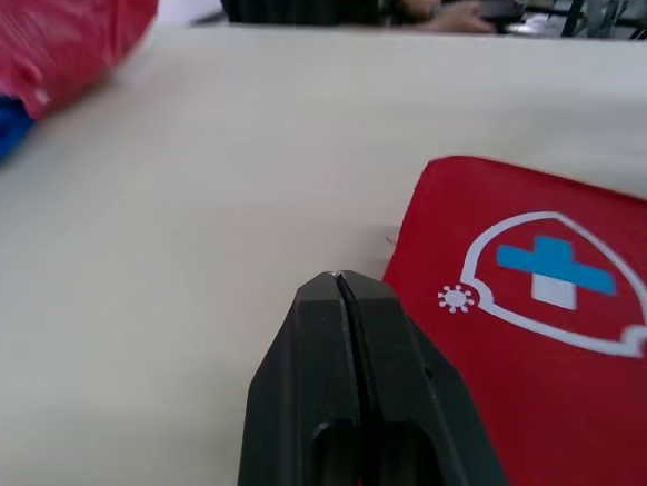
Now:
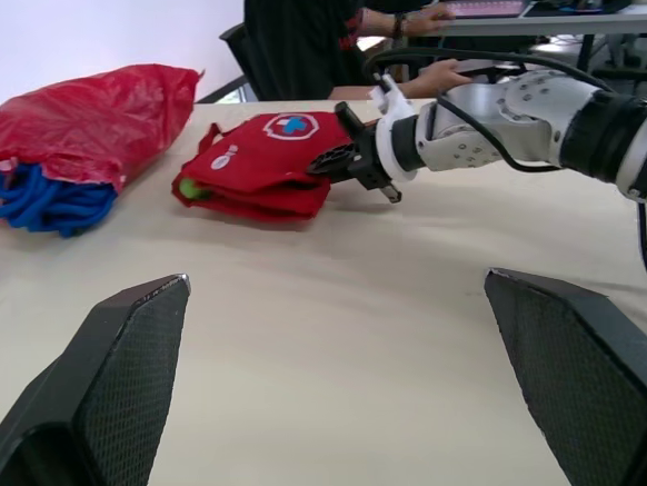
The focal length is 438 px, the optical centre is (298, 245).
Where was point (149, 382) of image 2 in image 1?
on the gripper
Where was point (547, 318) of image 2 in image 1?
on the gripper
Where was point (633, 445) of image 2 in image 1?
on the gripper
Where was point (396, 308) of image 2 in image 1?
hidden
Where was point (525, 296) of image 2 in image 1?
on the gripper
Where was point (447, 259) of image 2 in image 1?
hidden
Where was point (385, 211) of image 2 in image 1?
hidden
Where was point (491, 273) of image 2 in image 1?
on the gripper
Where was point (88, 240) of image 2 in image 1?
out of view
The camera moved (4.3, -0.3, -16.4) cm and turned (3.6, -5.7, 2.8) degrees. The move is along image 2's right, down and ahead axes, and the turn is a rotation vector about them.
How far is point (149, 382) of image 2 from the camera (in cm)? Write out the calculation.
In image 1: it moves with the camera, so can't triangulate
Depth by eye ≈ 7.6 cm
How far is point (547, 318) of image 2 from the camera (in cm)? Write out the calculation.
In image 1: it moves with the camera, so can't triangulate
Depth by eye ≈ 7.8 cm
